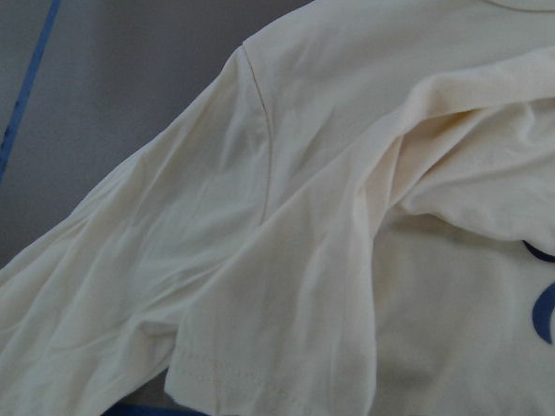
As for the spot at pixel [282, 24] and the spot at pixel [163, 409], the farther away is the spot at pixel [282, 24].
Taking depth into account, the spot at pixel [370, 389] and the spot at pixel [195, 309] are eight centimetres apart.
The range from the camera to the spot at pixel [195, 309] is twenty centimetres.
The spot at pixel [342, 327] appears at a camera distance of eighteen centimetres.
